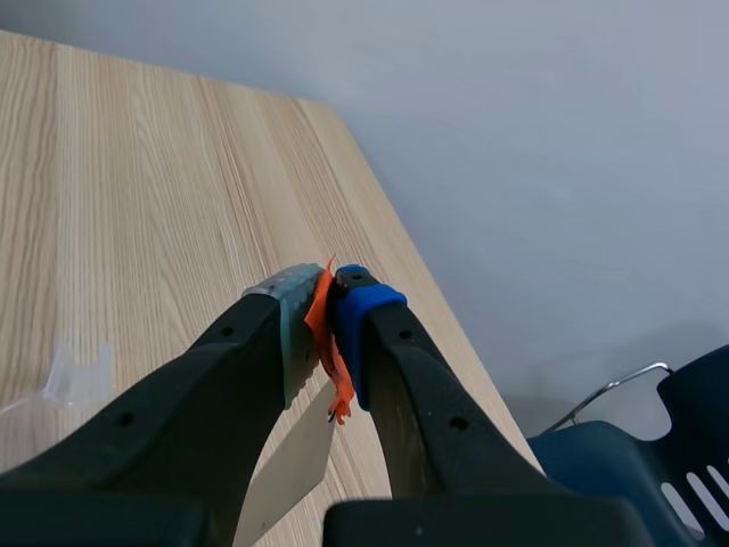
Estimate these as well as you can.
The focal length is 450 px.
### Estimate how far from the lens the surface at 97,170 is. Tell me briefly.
Depth: 43.5 cm.

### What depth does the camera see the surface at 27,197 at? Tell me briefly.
Close to 38.1 cm.

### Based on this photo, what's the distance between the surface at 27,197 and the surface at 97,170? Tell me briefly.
Close to 7.0 cm.

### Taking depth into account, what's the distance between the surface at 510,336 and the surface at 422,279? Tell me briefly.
Straight line: 56.8 cm.

